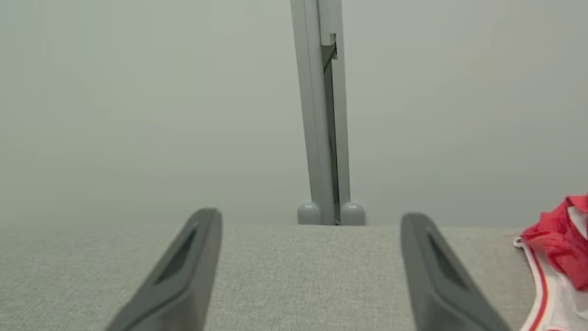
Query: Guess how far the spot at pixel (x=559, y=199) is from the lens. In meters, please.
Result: approximately 0.663 meters
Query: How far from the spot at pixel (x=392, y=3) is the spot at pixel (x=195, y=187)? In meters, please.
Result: approximately 0.432 meters
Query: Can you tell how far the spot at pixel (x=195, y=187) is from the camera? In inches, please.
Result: approximately 31.4 inches
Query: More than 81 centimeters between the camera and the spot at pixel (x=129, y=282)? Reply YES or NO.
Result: NO
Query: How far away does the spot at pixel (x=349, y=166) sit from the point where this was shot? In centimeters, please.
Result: approximately 72.3 centimeters
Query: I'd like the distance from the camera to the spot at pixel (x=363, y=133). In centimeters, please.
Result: approximately 69.6 centimeters
